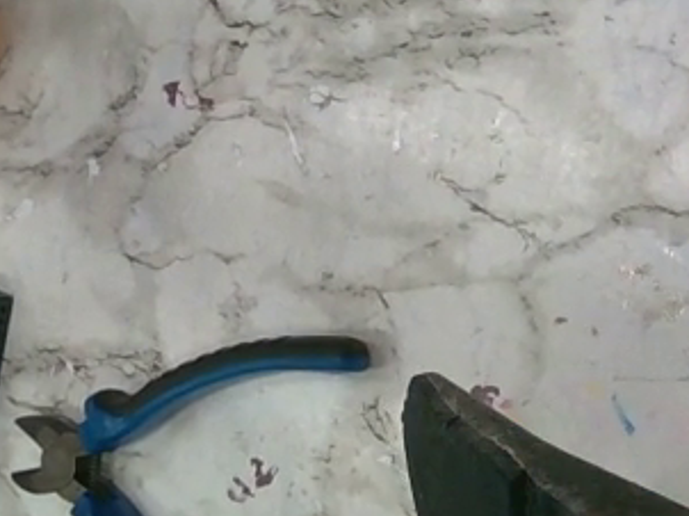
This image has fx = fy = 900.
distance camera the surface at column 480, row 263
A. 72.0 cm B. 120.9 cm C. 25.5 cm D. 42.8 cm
C.
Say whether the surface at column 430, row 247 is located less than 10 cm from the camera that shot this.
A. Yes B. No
B.
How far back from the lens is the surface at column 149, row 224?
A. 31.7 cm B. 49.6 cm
A.
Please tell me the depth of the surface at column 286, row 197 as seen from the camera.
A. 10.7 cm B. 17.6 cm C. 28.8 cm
C.
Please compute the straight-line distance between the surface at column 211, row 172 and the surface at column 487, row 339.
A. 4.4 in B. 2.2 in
A.
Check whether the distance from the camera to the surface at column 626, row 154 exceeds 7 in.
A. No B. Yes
B.
